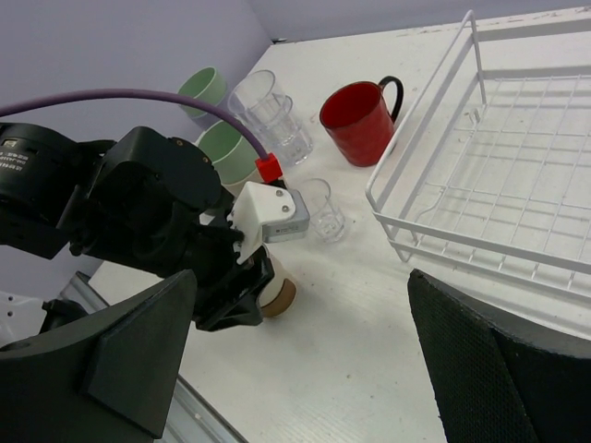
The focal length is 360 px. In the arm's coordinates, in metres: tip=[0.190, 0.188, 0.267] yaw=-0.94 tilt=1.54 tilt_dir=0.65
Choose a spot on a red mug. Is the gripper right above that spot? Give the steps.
Red mug: pixel (345, 106)
Going straight down, the gripper lands at: (435, 398)
Error right in the image ≈ -0.029 m
Error up in the image ≈ 0.381 m
Image right, in the arm's axes = (cos(yaw), sin(yaw)) = (cos(-0.94), sin(-0.94)) = (0.590, -0.808)
Image up, in the arm's axes = (-sin(yaw), cos(yaw)) = (0.808, 0.590)
Move = error right × image right + error up × image up = -0.029 × (0.590, -0.808) + 0.381 × (0.808, 0.590) = (0.291, 0.248) m
Target = tip + move = (0.190, 0.188) + (0.291, 0.248) = (0.481, 0.436) m
Distance to move = √(0.291² + 0.248²) = 0.382 m
Lined up (within 0.02 m)? 0.382 ≥ 0.02, so no
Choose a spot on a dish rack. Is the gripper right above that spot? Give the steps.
Dish rack: pixel (485, 191)
Going straight down, the gripper lands at: (435, 398)
Error right in the image ≈ 0.104 m
Error up in the image ≈ 0.208 m
Image right, in the arm's axes = (cos(yaw), sin(yaw)) = (cos(-0.94), sin(-0.94)) = (0.590, -0.808)
Image up, in the arm's axes = (-sin(yaw), cos(yaw)) = (0.808, 0.590)
Move = error right × image right + error up × image up = 0.104 × (0.590, -0.808) + 0.208 × (0.808, 0.590) = (0.229, 0.039) m
Target = tip + move = (0.190, 0.188) + (0.229, 0.039) = (0.419, 0.227) m
Distance to move = √(0.229² + 0.039²) = 0.232 m
Lined up (within 0.02 m)? 0.232 ≥ 0.02, so no
